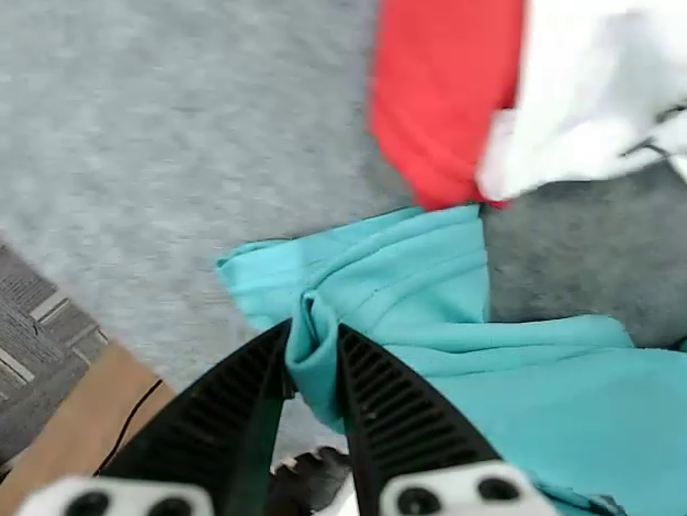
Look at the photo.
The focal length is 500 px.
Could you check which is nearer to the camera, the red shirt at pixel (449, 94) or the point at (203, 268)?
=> the red shirt at pixel (449, 94)
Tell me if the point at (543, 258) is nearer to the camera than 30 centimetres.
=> yes
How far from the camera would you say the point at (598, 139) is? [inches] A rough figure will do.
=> approximately 7 inches
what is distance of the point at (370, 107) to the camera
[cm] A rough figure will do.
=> approximately 20 centimetres
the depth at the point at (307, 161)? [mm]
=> approximately 205 millimetres
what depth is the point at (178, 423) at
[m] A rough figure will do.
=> approximately 0.09 metres
